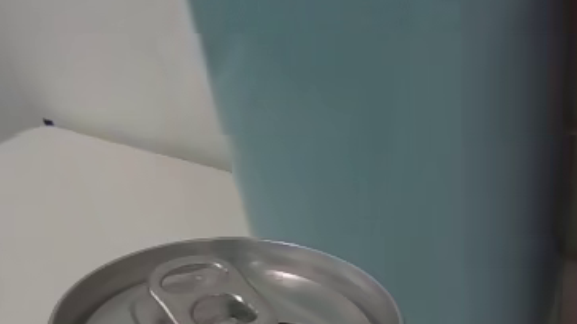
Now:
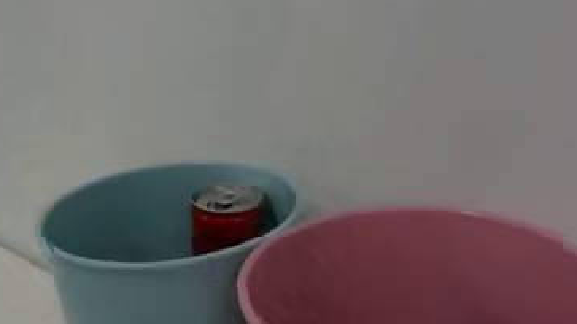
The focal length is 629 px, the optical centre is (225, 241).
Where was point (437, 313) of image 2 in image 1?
out of view
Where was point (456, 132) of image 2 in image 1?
out of view
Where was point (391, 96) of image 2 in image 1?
out of view
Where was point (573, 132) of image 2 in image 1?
out of view
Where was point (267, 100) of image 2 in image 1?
out of view
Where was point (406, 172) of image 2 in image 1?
out of view
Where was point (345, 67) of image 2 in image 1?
out of view
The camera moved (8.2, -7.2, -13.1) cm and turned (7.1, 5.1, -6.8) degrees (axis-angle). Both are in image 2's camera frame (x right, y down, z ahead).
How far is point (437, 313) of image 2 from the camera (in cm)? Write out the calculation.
Same point in image 1: out of view, so can't triangulate
Depth: about 35.7 cm
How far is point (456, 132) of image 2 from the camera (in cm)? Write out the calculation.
Same point in image 1: out of view, so can't triangulate
Depth: about 35.5 cm
